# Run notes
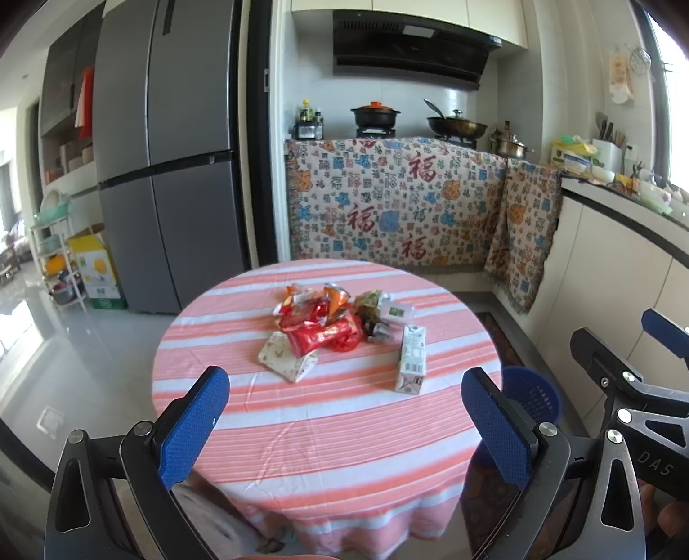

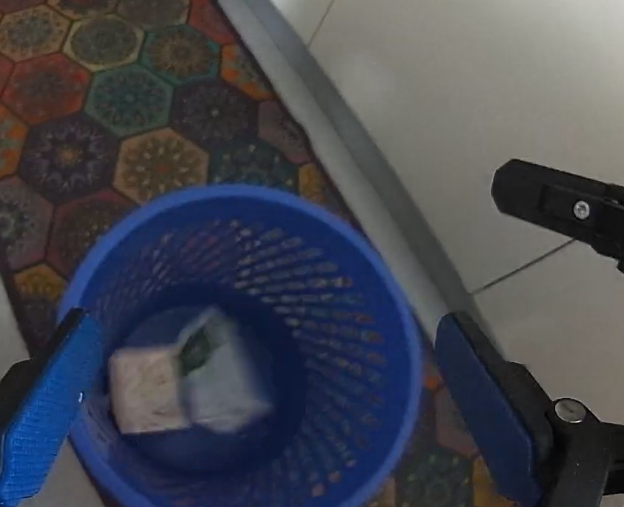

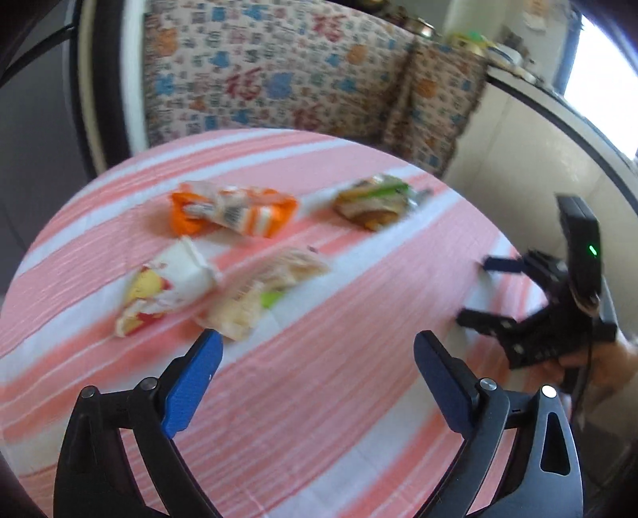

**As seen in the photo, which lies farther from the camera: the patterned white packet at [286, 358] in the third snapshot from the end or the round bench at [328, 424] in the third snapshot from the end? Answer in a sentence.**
The patterned white packet, it's more distant.

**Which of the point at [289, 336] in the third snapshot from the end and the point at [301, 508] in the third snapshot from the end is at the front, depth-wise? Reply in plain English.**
Going with the point at [301, 508] in the third snapshot from the end.

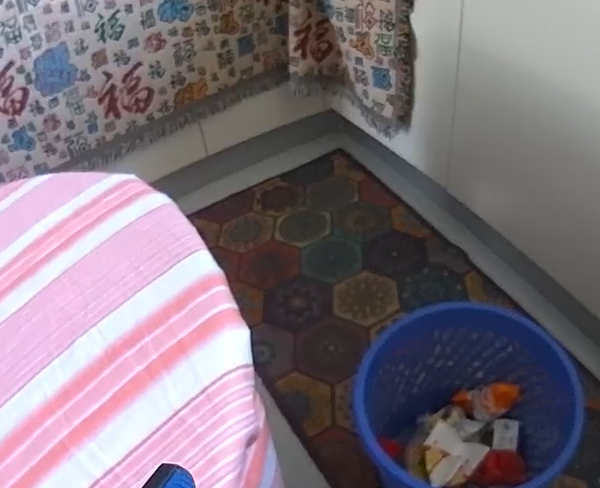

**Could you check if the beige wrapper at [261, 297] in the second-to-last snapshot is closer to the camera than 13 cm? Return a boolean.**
false

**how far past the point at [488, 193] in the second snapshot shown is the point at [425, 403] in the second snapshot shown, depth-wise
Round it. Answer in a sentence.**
The point at [425, 403] in the second snapshot shown is 11 cm farther back.

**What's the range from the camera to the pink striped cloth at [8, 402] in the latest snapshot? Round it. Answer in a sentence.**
The pink striped cloth at [8, 402] in the latest snapshot sits about 32 cm away.

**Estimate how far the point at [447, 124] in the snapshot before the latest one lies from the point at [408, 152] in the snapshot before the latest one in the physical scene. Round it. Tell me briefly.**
Around 26 cm.

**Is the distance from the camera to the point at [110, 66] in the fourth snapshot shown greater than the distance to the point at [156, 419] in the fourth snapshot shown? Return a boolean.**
true

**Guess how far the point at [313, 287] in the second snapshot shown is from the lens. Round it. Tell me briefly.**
Maybe 43 cm.

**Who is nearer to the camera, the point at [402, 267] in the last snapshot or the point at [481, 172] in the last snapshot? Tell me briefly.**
Going with the point at [481, 172] in the last snapshot.

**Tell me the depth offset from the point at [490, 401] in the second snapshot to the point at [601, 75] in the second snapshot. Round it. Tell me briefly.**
Around 26 cm, I think.

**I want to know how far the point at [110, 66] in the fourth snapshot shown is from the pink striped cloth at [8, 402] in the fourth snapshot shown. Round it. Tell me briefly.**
About 81 cm apart.

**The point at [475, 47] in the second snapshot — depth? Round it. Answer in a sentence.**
I'd say 44 cm.

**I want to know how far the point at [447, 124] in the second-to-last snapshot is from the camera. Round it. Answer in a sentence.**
I'd say 75 cm.

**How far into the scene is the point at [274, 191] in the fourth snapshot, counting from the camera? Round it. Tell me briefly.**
125 cm or so.

